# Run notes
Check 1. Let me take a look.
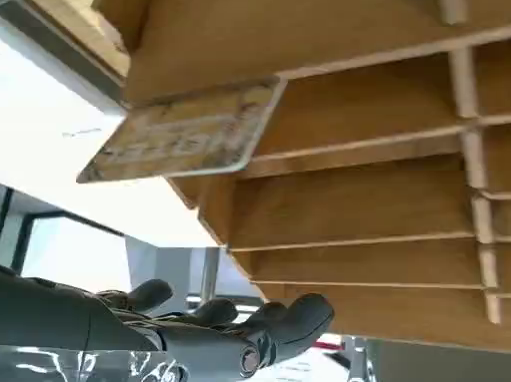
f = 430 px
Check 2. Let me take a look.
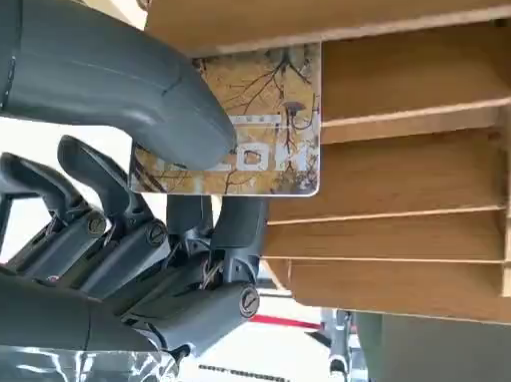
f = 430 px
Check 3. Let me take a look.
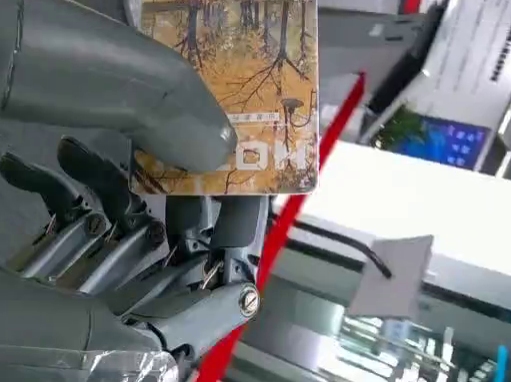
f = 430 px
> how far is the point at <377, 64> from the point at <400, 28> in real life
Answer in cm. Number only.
12.0
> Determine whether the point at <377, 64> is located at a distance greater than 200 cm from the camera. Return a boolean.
False
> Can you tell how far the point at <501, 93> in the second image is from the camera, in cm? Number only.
12.0
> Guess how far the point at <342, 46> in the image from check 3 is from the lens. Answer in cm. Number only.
138.8
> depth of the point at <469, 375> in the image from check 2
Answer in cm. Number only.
29.3
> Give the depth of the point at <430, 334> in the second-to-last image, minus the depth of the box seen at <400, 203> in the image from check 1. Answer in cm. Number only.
14.5
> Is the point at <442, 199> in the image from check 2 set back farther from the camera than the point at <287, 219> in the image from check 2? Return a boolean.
False
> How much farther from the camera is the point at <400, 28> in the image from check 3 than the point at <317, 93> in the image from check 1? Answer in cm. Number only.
121.7
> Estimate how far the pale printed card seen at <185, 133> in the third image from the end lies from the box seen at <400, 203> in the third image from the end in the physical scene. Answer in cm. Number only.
9.0
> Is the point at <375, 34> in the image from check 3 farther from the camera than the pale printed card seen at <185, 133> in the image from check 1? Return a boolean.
True
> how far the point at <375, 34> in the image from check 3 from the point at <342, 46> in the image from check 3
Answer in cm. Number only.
10.5
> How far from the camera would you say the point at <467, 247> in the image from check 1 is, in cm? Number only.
17.5
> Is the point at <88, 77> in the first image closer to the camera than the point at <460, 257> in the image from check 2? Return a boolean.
False
